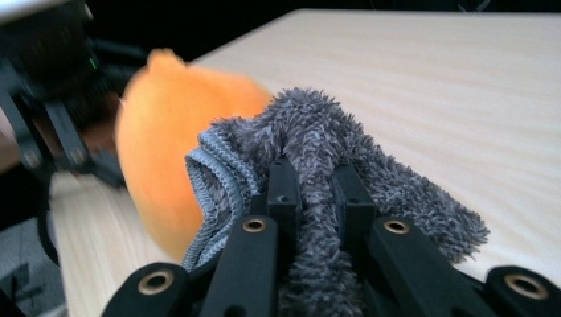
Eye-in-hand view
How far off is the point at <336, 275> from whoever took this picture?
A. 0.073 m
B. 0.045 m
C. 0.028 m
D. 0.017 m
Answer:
A
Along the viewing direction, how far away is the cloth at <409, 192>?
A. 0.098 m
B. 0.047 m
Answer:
A
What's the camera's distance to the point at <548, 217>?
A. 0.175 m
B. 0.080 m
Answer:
A
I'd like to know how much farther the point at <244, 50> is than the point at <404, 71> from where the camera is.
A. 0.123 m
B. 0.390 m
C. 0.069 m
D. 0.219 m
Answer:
D
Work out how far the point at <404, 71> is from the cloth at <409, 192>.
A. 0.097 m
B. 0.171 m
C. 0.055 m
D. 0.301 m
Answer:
D
